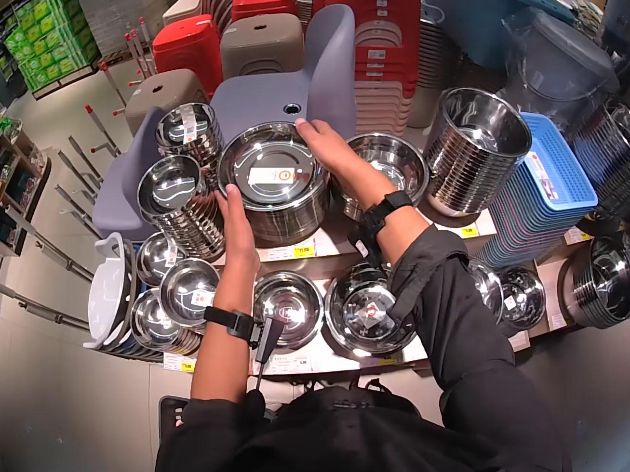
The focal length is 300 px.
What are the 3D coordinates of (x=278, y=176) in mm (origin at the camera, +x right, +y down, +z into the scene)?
(-63, -101, 499)

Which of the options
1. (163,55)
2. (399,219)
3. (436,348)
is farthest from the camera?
(163,55)

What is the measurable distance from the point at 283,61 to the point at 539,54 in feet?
2.49

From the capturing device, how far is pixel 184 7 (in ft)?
3.34

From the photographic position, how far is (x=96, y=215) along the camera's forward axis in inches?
30.82

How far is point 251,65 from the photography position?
0.81m

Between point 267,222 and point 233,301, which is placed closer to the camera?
point 233,301

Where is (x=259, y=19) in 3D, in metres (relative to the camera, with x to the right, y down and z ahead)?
(-0.195, -0.738, 0.802)

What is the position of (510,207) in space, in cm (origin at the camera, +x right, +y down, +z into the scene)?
(39.4, -5.4, 50.0)

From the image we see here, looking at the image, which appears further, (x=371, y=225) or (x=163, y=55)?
(x=163, y=55)

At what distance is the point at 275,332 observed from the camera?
1.346 feet

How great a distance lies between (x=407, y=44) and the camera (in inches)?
28.97

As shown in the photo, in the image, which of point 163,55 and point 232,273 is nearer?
point 232,273

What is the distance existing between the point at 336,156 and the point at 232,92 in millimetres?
489

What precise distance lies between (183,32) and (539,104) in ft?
4.38

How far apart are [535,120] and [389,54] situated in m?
0.48

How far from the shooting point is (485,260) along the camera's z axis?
0.66m

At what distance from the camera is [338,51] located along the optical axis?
1.479 ft

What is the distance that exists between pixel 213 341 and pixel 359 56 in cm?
84.9

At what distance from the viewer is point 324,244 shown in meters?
0.58

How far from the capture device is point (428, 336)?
29.1 cm

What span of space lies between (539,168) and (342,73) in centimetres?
50.4

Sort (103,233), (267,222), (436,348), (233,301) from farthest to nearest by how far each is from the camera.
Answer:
(103,233) > (267,222) > (233,301) > (436,348)
